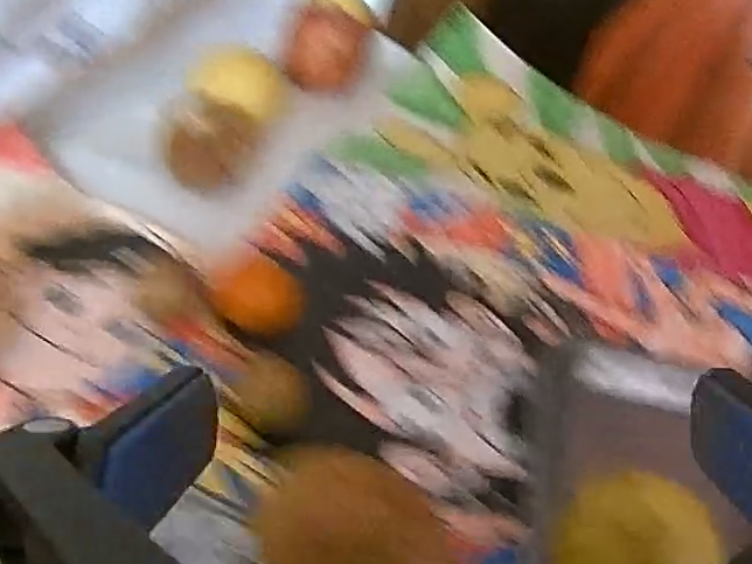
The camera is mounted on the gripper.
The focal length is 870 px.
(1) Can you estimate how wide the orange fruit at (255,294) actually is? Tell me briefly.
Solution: Something like 1.5 in.
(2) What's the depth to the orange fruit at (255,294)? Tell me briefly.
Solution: About 13.5 in from the camera.
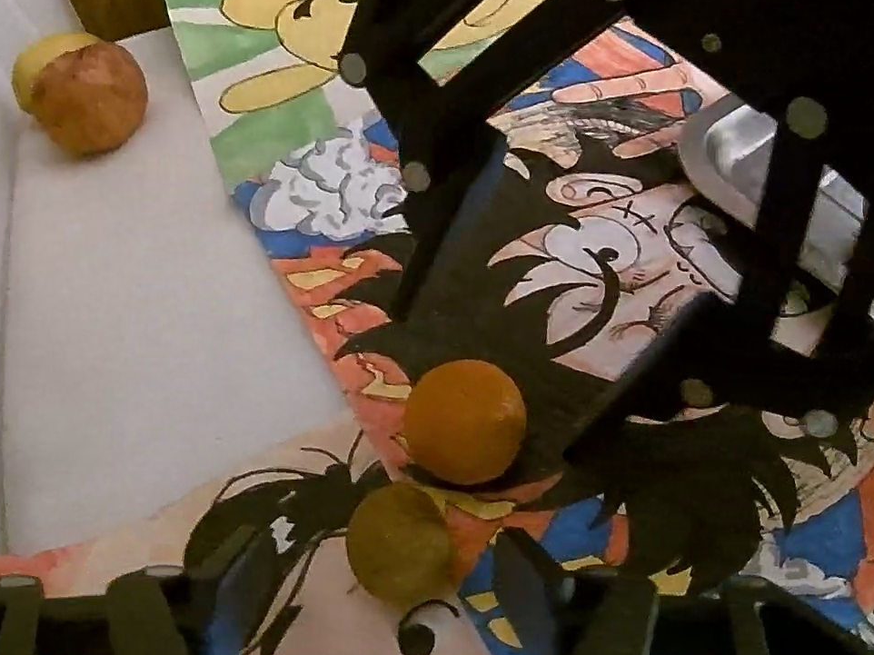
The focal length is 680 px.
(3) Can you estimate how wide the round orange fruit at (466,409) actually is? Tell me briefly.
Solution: Something like 1.3 in.
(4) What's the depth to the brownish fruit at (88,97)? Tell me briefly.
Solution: About 12.0 in from the camera.
